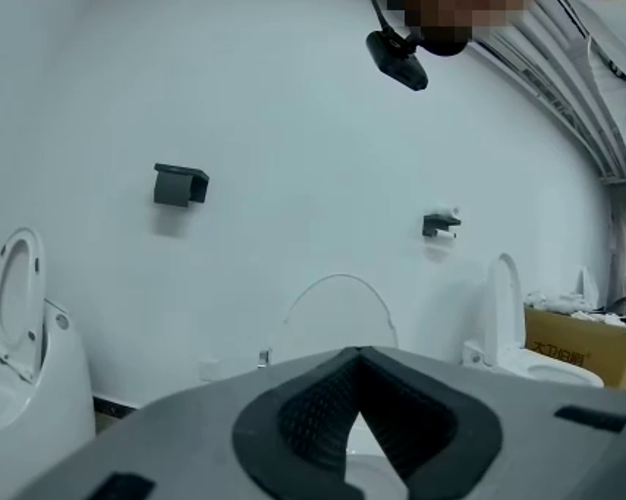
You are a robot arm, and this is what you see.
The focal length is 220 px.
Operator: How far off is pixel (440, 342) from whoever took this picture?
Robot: Roughly 1.040 m from the viewpoint.
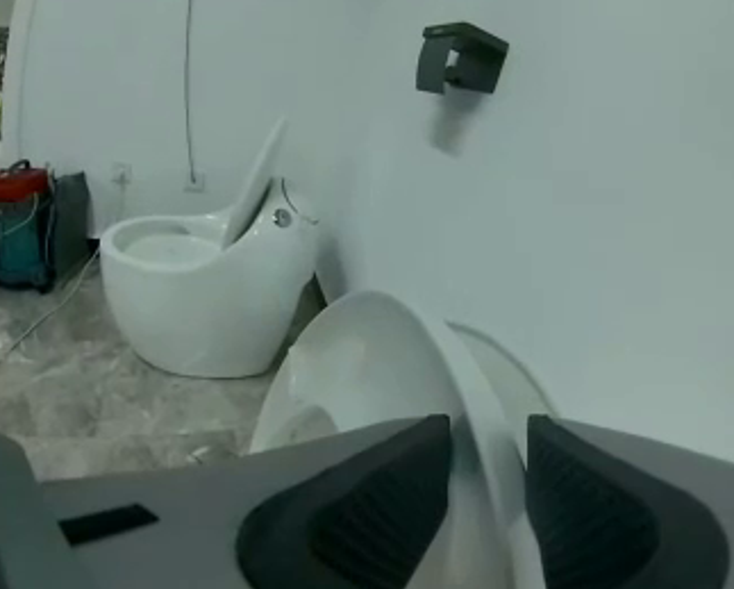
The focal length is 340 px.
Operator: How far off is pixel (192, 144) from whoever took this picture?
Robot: Roughly 1.491 m from the viewpoint.
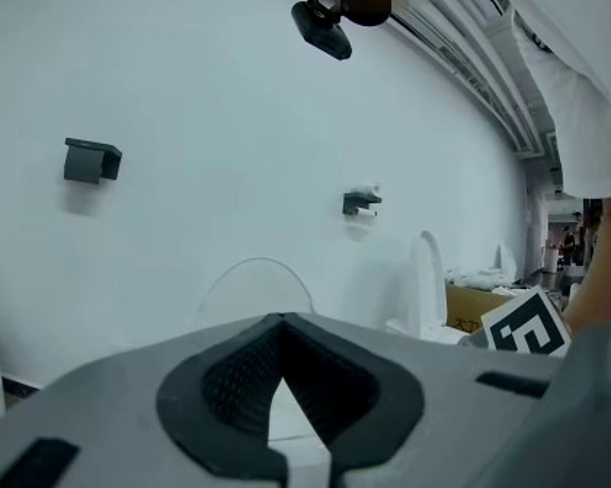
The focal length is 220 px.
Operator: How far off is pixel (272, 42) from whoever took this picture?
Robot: Roughly 0.785 m from the viewpoint.
